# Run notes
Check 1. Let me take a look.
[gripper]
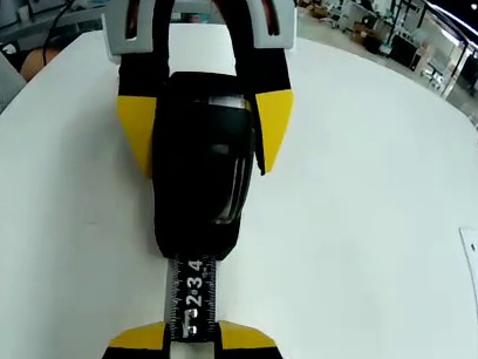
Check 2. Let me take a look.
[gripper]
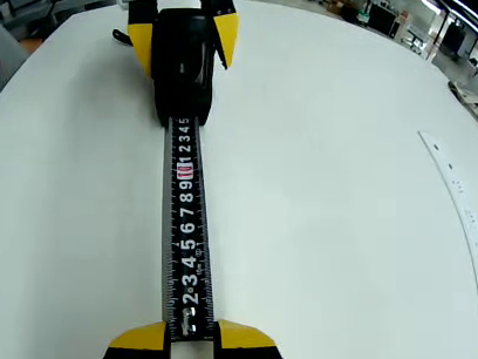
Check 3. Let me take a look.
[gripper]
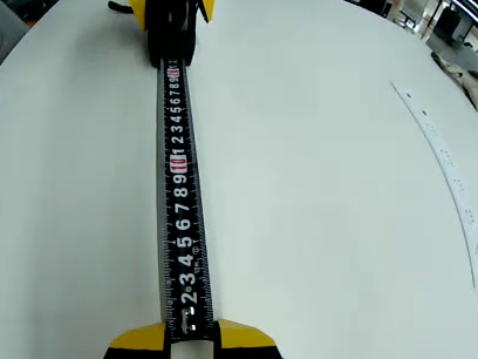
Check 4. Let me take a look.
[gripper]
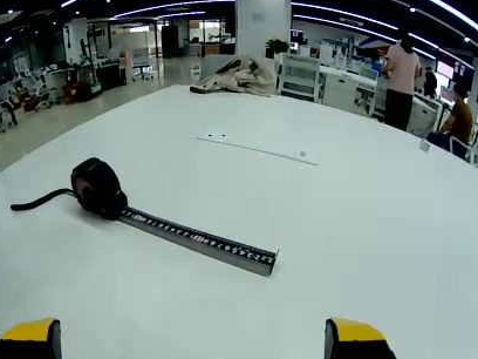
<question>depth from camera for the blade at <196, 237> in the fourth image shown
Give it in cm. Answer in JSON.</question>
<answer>{"answer_cm": 31.4}</answer>
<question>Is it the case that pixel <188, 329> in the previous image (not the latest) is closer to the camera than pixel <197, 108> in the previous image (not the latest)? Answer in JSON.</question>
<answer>{"answer": true}</answer>
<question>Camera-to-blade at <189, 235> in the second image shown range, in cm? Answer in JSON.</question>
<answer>{"answer_cm": 12.8}</answer>
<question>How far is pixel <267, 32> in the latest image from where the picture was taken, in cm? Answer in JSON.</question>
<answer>{"answer_cm": 515.6}</answer>
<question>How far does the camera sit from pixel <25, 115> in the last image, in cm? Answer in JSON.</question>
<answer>{"answer_cm": 335.3}</answer>
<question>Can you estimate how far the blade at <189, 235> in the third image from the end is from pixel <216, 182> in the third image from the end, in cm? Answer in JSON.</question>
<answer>{"answer_cm": 5.4}</answer>
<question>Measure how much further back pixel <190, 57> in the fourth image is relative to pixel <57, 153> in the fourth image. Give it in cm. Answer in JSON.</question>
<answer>{"answer_cm": 520.8}</answer>
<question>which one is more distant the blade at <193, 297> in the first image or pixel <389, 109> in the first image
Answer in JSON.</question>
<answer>{"answer": "pixel <389, 109> in the first image"}</answer>
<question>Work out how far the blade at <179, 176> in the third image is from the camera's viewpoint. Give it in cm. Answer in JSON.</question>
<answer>{"answer_cm": 14.4}</answer>
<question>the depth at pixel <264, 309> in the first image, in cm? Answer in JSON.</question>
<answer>{"answer_cm": 13.0}</answer>
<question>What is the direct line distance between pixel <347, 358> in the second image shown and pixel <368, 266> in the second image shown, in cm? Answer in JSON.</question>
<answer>{"answer_cm": 6.6}</answer>
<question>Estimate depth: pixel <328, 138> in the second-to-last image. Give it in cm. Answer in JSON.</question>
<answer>{"answer_cm": 20.8}</answer>
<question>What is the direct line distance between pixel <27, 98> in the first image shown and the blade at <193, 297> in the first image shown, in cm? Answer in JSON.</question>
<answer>{"answer_cm": 31.8}</answer>
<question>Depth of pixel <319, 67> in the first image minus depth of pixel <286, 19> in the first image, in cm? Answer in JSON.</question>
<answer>{"answer_cm": 25.9}</answer>
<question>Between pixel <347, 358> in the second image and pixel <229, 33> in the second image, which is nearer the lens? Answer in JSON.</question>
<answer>{"answer": "pixel <347, 358> in the second image"}</answer>
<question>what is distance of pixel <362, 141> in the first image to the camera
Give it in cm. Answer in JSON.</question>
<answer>{"answer_cm": 25.7}</answer>
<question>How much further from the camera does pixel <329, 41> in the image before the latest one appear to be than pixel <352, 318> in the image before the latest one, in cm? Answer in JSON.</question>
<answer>{"answer_cm": 19.2}</answer>
